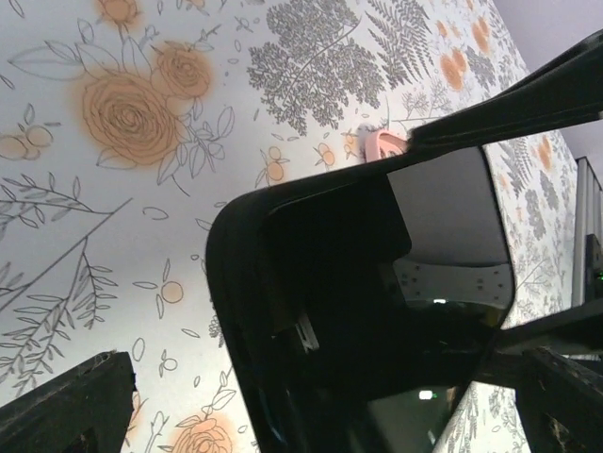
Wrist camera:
Is the point at 370,75 nearer to the point the photo was taken from than the point at 215,66? -> Nope.
Which is closest to the camera between the point at 399,208 and the point at 290,133? -> I'd say the point at 399,208.
Estimate the distance from the camera to the point at 366,362. -> Close to 8.3 cm.
What's the spatial distance between the point at 153,246 and the point at 284,40? -> They're about 16.4 cm apart.
Depth to the point at 284,40, please. -> The depth is 26.0 cm.
How far away from the viewer does the point at 153,246 sit? -> It's 17.1 cm away.
